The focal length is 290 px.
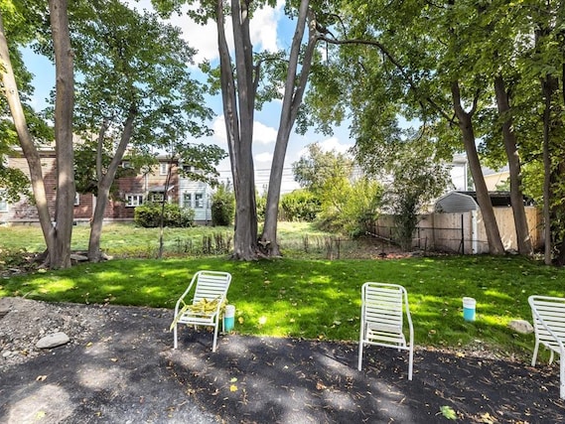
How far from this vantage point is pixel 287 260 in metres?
8.12

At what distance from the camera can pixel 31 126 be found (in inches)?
354

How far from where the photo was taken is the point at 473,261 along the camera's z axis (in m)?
8.50

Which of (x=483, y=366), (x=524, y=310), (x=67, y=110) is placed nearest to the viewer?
(x=483, y=366)

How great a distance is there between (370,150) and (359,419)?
36.5 feet

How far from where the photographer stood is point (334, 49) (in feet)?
35.0

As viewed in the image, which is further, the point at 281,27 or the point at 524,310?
the point at 281,27

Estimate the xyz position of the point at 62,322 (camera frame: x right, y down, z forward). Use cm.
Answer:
(-339, 170, 444)

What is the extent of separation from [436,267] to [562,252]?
3.54m

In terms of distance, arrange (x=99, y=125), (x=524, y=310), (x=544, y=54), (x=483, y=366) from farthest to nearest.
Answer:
(x=99, y=125)
(x=544, y=54)
(x=524, y=310)
(x=483, y=366)

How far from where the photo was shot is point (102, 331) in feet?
13.9

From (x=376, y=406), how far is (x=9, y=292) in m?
6.85

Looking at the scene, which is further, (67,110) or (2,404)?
(67,110)

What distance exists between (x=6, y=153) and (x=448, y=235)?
15737mm

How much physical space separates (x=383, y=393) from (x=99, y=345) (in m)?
3.57

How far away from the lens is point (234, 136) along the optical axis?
829cm

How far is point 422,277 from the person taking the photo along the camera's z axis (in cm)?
668

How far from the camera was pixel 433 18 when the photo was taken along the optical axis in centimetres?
783

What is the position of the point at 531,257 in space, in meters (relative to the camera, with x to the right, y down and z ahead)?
(7.79, 1.42, 8.86)

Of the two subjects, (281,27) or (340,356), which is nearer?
(340,356)

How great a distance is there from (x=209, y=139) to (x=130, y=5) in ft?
15.2

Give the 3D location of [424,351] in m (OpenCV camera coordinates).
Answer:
(1.87, 1.82, 3.74)

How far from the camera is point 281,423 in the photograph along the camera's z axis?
2.45 metres
